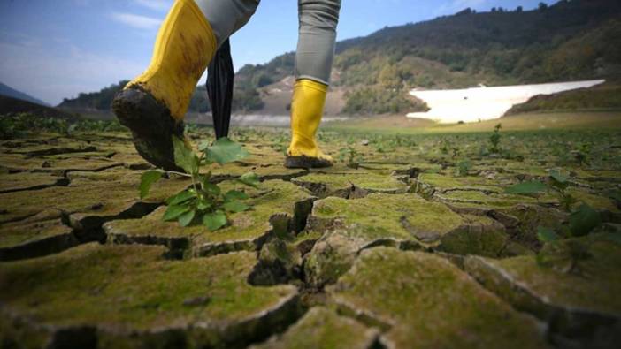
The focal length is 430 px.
How far apart are point (162, 59) and the yellow rubber boot at (307, 125) in real space, point to point, in millimetres? No need to be exact.
Answer:
521
How far apart are point (218, 225) and point (187, 16) in real space, point to point, in millimetres? No need to be exact.
Answer:
540
Distance from camera: which is greater, the yellow rubber boot at (307, 125) or point (162, 59)?
Answer:
yellow rubber boot at (307, 125)
Which one is farther, camera-wise: point (187, 16) or point (525, 287)?
Answer:
point (187, 16)
Point (218, 225) is how far from the camera, in millimetres? No need to be exact.
Answer:
742
